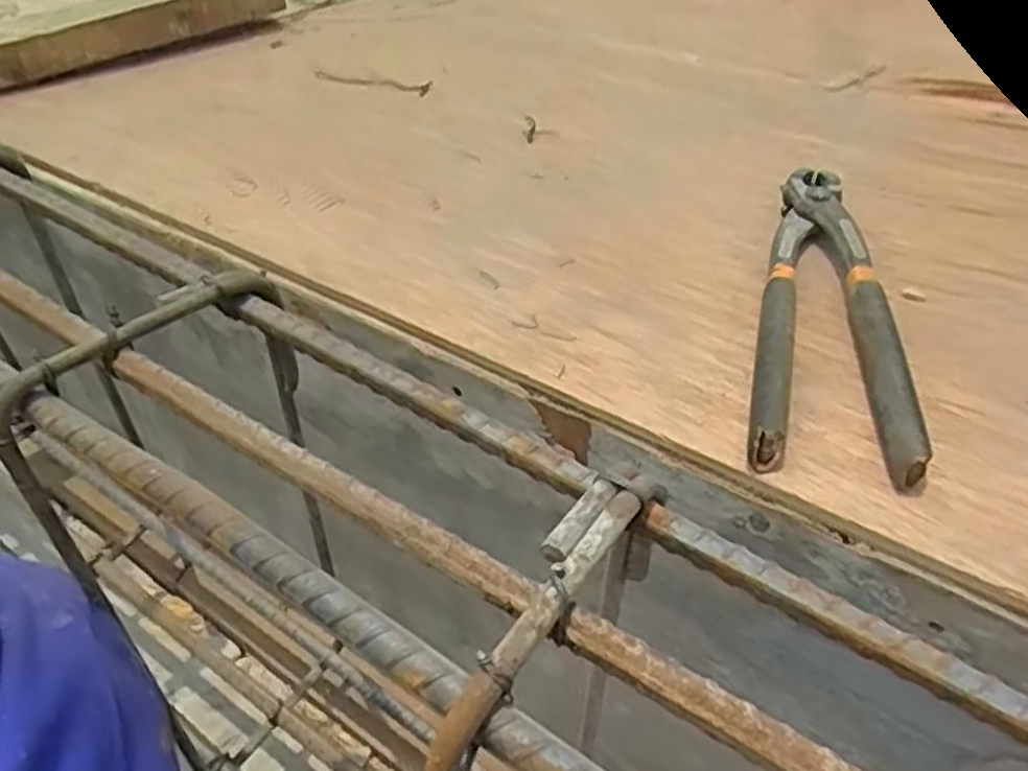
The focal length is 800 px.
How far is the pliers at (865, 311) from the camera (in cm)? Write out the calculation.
Opposite edges: (802, 169), (774, 470)
Physical span parallel to the image plane ≈ 13.6 cm
Apparent span = √((802 − 774)² + (470 − 169)²) = 302 px
Distance from the camera = focal length × physical span ÷ apparent span = 800 × 13.6 ÷ 302 = 36.0 cm
